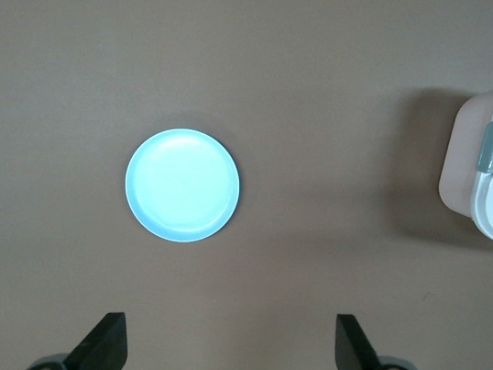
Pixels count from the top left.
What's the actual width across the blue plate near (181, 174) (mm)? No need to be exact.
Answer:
approximately 186 millimetres
